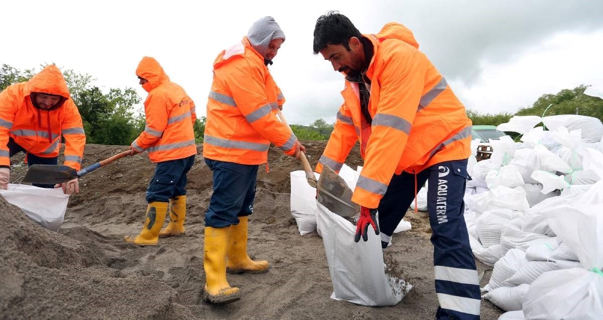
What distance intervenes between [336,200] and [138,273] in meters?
1.24

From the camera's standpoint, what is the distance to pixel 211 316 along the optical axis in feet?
7.31

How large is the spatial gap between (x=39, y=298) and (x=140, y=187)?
5484mm

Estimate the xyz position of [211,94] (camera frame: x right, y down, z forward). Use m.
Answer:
(-0.59, -0.44, 2.61)

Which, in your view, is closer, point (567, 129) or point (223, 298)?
point (223, 298)

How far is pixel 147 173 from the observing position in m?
7.28

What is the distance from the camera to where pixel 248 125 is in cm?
251

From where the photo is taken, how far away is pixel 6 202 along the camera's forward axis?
2117 millimetres

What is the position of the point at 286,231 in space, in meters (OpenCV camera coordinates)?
(-0.16, 0.76, 4.14)

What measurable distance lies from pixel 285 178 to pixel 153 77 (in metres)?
3.05

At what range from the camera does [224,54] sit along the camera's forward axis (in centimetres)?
253

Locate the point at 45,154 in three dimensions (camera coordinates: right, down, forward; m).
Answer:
(-2.45, -0.05, 3.77)

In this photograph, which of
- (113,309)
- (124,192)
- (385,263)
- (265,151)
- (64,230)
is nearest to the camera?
(113,309)

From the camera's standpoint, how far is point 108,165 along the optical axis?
7.80m

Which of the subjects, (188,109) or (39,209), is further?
(188,109)

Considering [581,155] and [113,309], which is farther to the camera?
[581,155]

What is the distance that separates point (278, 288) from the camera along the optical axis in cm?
260

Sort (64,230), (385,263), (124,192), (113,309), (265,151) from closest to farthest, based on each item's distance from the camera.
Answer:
1. (113,309)
2. (385,263)
3. (265,151)
4. (64,230)
5. (124,192)

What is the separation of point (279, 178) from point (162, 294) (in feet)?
15.2

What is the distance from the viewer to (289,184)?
6.26 metres

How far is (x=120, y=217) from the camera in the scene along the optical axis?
530 centimetres

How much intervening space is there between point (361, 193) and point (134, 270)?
198 cm

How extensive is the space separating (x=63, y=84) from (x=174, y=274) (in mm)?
1906
